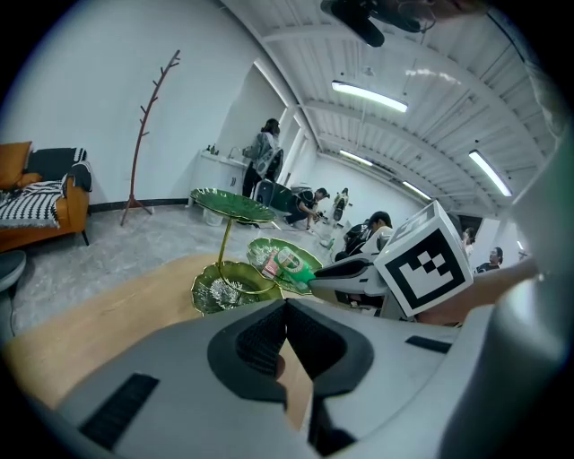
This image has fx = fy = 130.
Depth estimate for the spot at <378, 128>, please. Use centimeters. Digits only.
219.8

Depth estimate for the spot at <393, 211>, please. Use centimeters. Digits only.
399.9

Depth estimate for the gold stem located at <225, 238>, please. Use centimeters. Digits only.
27.7

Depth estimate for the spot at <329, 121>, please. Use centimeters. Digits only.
319.3

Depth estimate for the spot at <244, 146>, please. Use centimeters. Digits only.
219.2

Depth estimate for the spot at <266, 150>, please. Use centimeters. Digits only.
155.3

